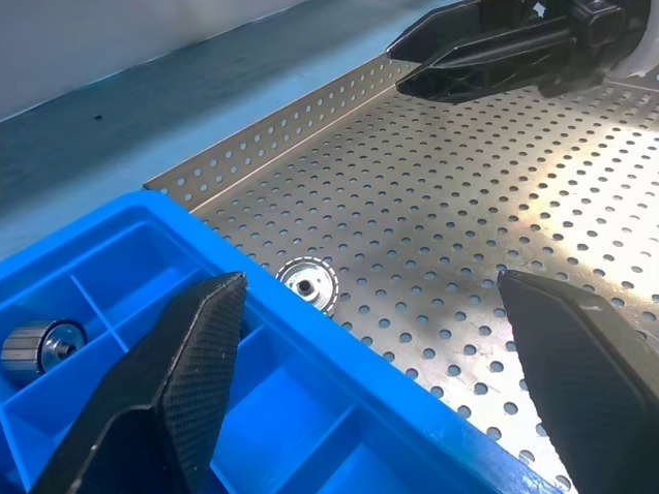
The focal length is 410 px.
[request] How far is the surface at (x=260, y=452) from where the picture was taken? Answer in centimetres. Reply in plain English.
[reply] Somewhere near 17 cm.
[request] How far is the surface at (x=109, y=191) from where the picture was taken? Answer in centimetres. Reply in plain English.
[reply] Somewhere near 36 cm.
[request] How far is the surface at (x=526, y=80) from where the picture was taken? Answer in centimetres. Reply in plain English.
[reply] Somewhere near 18 cm.
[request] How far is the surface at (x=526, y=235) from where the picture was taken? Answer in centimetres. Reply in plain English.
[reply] Somewhere near 26 cm.
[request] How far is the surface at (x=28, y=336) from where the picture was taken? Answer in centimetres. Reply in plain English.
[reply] Somewhere near 20 cm.
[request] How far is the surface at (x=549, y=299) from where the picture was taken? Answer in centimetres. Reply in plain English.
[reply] Somewhere near 8 cm.
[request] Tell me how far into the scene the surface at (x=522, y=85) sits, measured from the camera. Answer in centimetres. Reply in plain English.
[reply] 19 cm from the camera.
